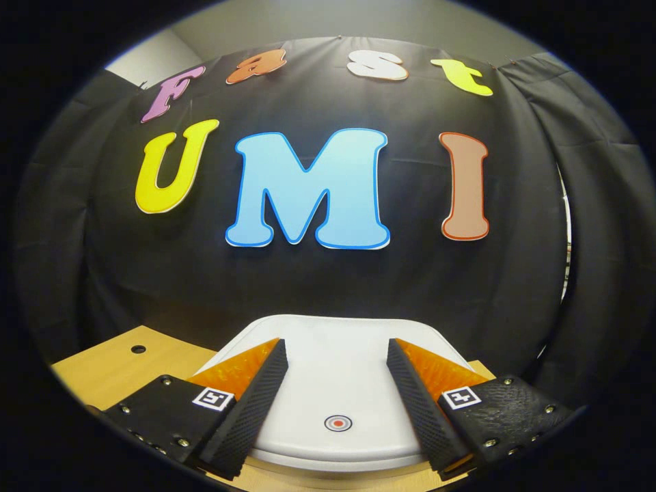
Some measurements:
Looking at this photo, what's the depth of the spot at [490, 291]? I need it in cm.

45.8 cm.

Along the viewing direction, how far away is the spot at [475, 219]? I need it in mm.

435 mm.

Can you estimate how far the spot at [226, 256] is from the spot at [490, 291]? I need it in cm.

68.4 cm.

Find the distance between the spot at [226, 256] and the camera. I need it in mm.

462 mm.

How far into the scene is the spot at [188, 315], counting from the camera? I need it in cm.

49.2 cm.

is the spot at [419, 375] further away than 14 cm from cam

No.

